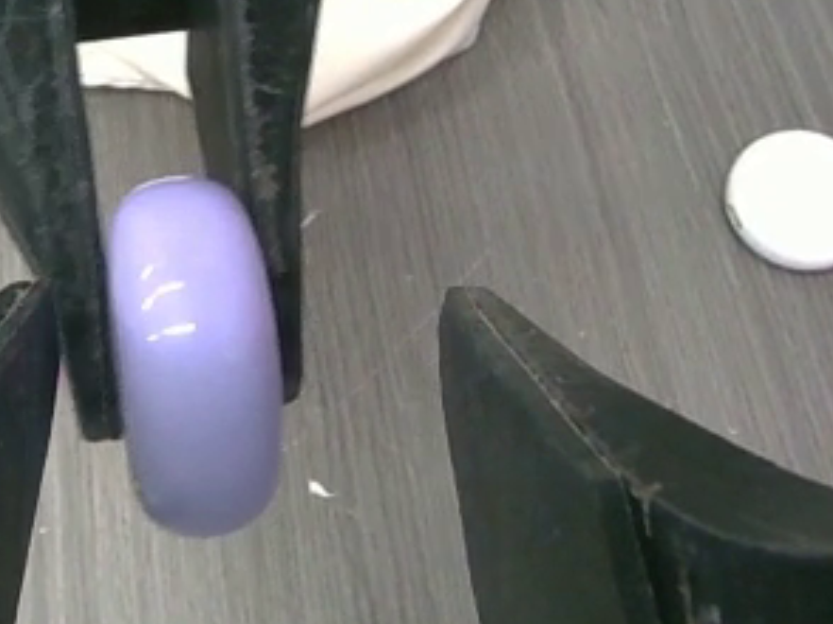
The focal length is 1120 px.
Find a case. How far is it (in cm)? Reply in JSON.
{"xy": [196, 361], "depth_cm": 13.6}
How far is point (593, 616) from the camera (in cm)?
8.2
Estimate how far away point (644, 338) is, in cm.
37.2
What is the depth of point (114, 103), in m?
0.420
